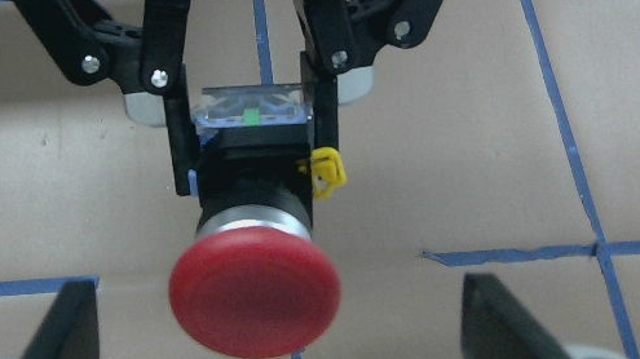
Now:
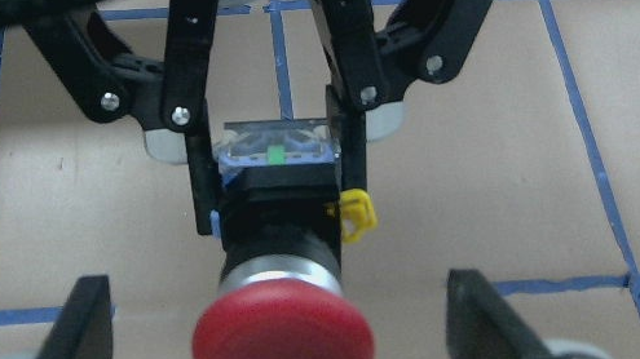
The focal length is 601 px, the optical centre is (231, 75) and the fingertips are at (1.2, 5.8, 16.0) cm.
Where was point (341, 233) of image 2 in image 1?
[313, 190]
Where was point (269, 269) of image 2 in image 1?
[242, 218]
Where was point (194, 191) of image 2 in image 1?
[173, 155]
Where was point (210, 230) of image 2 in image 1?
[188, 190]
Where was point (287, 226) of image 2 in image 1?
[260, 181]
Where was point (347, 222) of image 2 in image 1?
[318, 180]
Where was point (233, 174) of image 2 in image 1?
[210, 136]
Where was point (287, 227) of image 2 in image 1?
[260, 182]
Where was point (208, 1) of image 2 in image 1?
out of view
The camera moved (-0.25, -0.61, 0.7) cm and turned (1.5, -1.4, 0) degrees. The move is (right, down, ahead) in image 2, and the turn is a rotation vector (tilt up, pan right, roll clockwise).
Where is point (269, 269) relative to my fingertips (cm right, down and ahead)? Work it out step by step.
Same point in image 1: (242, 218)
Lens distortion: small
With the camera's turn undone = (242, 218) rotated by (-1.5, 1.4, 0) degrees = (257, 235)
Shift in y = 235 - 269 = -34 px
Pixels from centre = 235 - 75 = 160 px
Depth = (focal length * move down - pixels from centre * move ahead) / shift = (601 * (-0.61) - 160 * 0.7) / (-34) = (-366.61 - 112) / (-34) = -478.61 / (-34) = 14.1 cm
Right of the camera = (x - centre x) * depth / focal length = (269 - 231) * 14.1 / 601 = 0.9 cm
Down from the camera = (y - centre y) * depth / focal length = (269 - 75) * 14.1 / 601 = 4.6 cm
Offset = (right, down, depth) - fingertips = (0.9, 4.6, 14.1) - (1.2, 5.8, 16.0) = (-0.3, -1.2, -1.9) cm
Between the fingers? maybe
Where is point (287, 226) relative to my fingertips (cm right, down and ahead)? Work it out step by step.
Same point in image 1: (260, 181)
Lens distortion: small
With the camera's turn undone = (260, 181) rotated by (-1.5, 1.4, 0) degrees = (275, 197)
Shift in y = 197 - 226 = -29 px
Pixels from centre = 197 - 75 = 122 px
Depth = (focal length * move down - pixels from centre * move ahead) / shift = (601 * (-0.61) - 122 * 0.7) / (-29) = (-366.61 - 85.4) / (-29) = -452.01 / (-29) = 15.6 cm
Right of the camera = (x - centre x) * depth / focal length = (287 - 231) * 15.6 / 601 = 1.5 cm
Down from the camera = (y - centre y) * depth / focal length = (226 - 75) * 15.6 / 601 = 3.9 cm
Offset = (right, down, depth) - fingertips = (1.5, 3.9, 15.6) - (1.2, 5.8, 16.0) = (0.3, -1.9, -0.4) cm
Between the fingers? no
